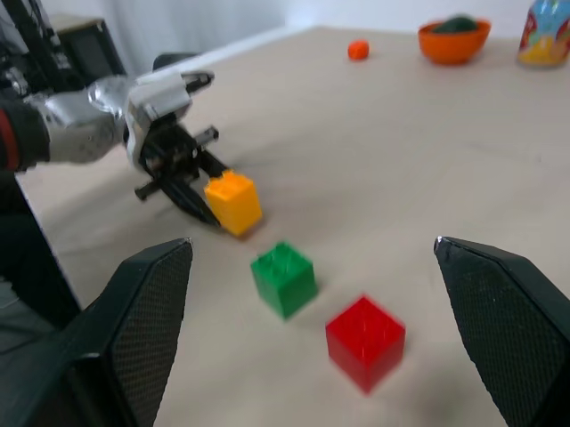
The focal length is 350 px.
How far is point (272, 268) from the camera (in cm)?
22.3
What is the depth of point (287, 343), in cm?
21.8
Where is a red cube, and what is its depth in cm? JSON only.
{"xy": [365, 341], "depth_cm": 17.4}
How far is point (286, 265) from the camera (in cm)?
22.4
